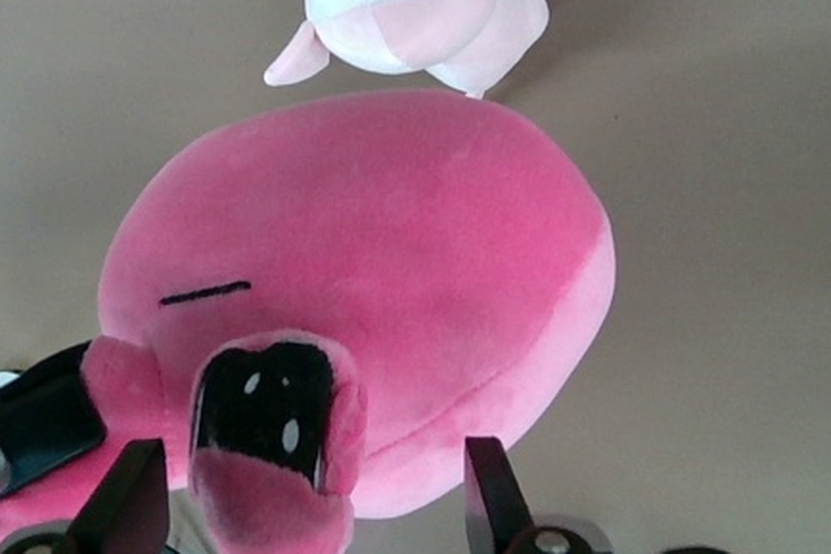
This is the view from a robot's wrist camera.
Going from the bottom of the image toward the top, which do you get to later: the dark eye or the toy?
The toy
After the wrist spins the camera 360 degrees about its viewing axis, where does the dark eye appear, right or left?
Left
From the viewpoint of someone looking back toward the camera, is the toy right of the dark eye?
No
